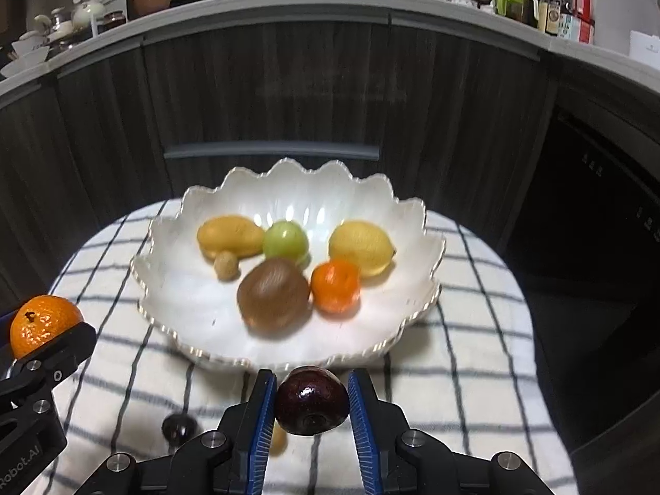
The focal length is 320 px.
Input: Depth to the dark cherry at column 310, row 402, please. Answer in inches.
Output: 4.3 inches
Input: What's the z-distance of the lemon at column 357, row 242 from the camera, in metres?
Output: 0.294 metres
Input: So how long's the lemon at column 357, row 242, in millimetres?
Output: 62 millimetres
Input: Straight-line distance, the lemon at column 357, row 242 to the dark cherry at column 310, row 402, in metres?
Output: 0.208 metres
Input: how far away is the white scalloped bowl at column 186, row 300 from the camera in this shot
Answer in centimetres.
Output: 30.1 centimetres
